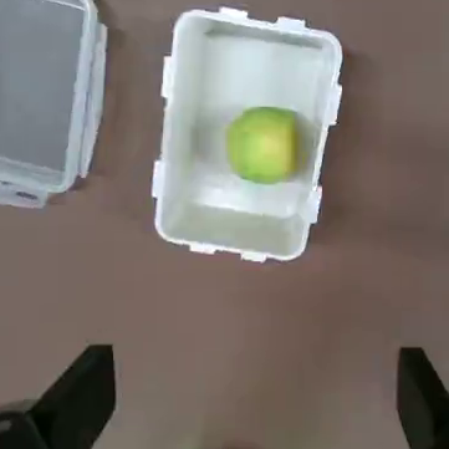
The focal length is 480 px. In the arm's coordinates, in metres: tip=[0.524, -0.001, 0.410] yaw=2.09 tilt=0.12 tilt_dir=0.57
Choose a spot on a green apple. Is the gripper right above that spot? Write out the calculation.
Green apple: at (264, 146)
Going straight down, the gripper lands at: (279, 164)
Gap right in the picture ≈ -0.015 m
Gap up in the picture ≈ 0.020 m
Picture right, in the arm's axes = (cos(yaw), sin(yaw)) = (cos(2.09), sin(2.09)) = (-0.496, 0.868)
Picture up, in the arm's axes = (-sin(yaw), cos(yaw)) = (-0.868, -0.496)
Move = gap right × picture right + gap up × picture up = -0.015 × (-0.496, 0.868) + 0.020 × (-0.868, -0.496) = (-0.010, -0.023) m
New position = tip + move = (0.524, -0.001) + (-0.010, -0.023) = (0.514, -0.024) m
Distance to move = √((-0.010)² + (-0.023)²) = 0.025 m
Lined up (within 0.02 m)? 0.025 ≥ 0.02, so no
